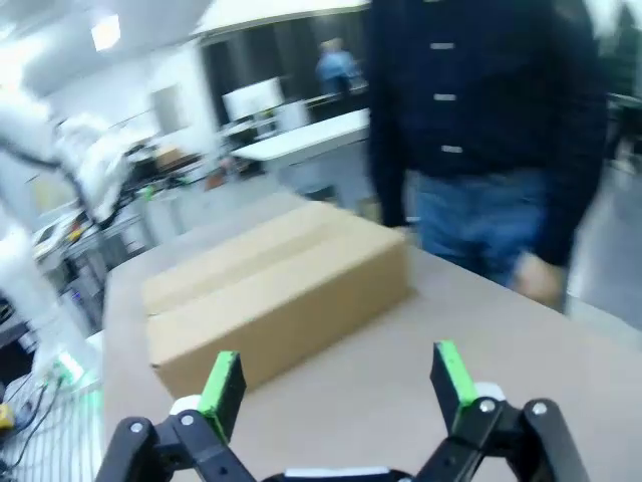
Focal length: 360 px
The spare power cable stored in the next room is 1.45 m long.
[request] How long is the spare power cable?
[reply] The spare power cable is 1.45 m long.
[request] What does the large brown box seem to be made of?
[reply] Cardboard.
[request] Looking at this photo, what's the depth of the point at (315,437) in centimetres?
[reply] 34.5 centimetres
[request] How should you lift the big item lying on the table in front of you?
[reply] Support it from both ends.
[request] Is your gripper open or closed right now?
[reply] Your gripper is open, with its two fingers spread wide apart.
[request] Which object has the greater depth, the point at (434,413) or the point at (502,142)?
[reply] the point at (502,142)
